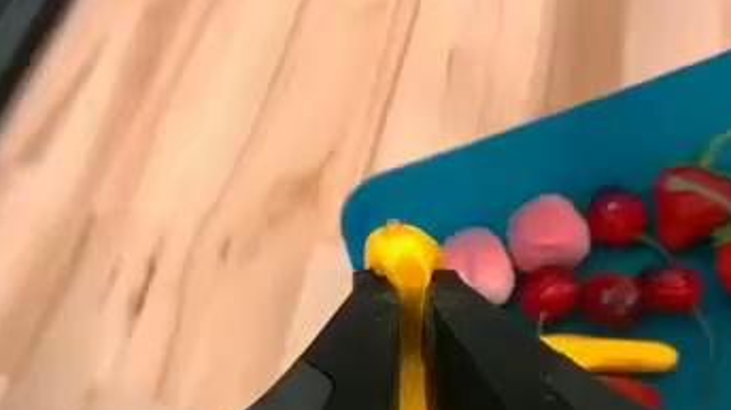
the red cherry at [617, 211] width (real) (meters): 0.024
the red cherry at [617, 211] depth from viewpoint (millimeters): 278
